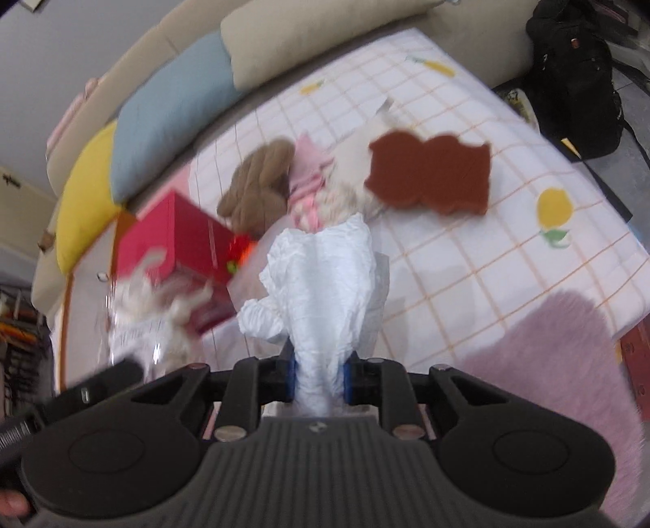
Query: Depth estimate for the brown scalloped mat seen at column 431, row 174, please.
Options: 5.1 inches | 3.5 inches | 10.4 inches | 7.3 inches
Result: 10.4 inches
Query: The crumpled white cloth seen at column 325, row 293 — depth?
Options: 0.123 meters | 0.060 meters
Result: 0.123 meters
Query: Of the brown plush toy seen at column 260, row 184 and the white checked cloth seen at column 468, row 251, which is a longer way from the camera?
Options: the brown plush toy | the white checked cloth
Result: the brown plush toy
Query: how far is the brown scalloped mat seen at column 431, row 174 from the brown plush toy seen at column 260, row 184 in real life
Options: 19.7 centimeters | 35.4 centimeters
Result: 19.7 centimeters
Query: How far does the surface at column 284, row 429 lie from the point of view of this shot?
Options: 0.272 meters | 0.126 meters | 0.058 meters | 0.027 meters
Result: 0.058 meters
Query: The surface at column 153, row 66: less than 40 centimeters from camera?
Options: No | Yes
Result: No
